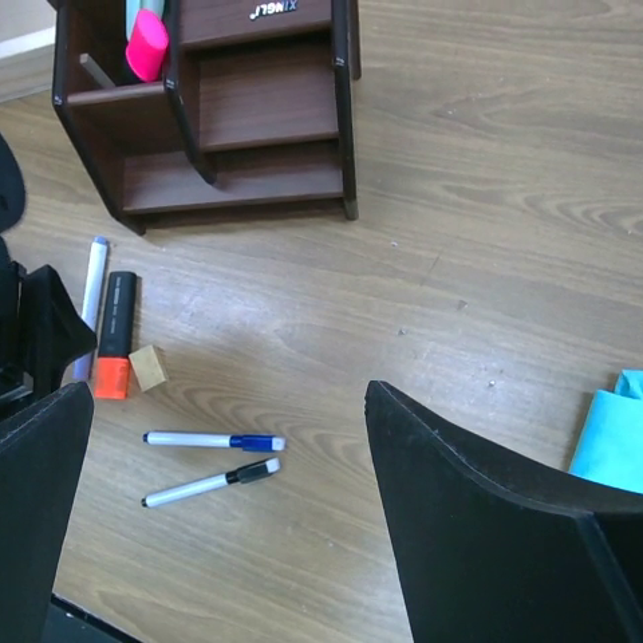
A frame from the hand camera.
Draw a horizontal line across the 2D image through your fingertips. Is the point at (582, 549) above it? No.
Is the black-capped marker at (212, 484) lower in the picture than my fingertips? Yes.
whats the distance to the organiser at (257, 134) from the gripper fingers 0.24 m.
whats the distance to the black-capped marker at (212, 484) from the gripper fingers 0.26 m.
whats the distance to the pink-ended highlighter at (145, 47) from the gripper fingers 0.24 m.
